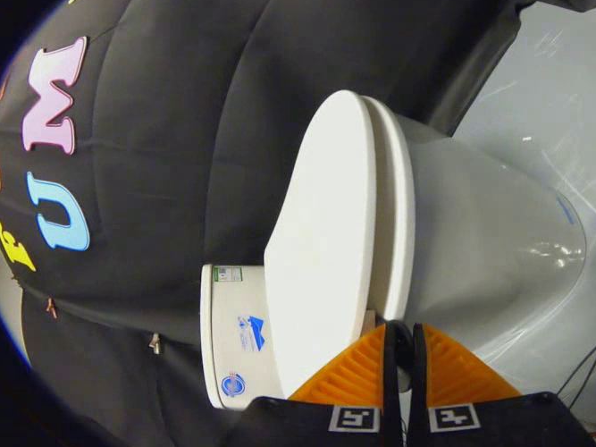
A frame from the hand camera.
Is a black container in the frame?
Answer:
Nope.
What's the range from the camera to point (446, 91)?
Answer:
62.9 cm.
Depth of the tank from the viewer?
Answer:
53.7 cm.
